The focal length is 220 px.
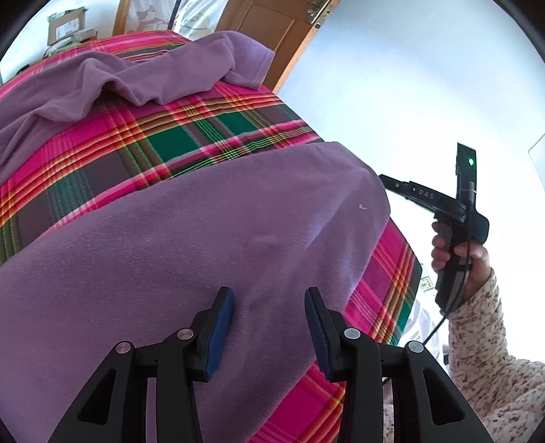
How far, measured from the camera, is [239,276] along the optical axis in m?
0.131

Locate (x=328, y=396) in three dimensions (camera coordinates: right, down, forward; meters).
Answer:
(0.041, 0.126, 0.114)

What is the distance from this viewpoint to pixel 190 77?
0.201 meters

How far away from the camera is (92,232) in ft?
0.320

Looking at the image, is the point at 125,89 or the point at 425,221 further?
the point at 425,221

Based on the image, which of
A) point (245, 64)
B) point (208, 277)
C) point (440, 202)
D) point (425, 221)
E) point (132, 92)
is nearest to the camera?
point (208, 277)

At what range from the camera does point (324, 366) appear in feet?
0.222

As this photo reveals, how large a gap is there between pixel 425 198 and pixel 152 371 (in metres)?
0.291

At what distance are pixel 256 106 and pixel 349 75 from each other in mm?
1034

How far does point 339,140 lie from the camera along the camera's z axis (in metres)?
1.169

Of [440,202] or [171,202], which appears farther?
[440,202]

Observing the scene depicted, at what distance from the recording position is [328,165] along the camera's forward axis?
241mm

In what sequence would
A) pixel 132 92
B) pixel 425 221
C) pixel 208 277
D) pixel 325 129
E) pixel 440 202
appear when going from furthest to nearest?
pixel 325 129
pixel 425 221
pixel 440 202
pixel 132 92
pixel 208 277

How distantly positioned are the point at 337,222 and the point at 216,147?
131 mm

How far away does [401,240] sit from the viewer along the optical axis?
24.9cm

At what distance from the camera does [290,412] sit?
99 mm

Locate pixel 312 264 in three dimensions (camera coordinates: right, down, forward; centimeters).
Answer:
(3.0, 3.2, 15.6)

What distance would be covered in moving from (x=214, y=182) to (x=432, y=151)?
44.33 inches

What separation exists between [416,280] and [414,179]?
963 mm

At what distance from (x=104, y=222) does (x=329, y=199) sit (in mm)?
190

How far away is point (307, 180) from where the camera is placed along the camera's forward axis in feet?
0.686

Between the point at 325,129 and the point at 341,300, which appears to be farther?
the point at 325,129

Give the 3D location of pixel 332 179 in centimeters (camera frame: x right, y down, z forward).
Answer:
(6.6, -4.7, 22.9)
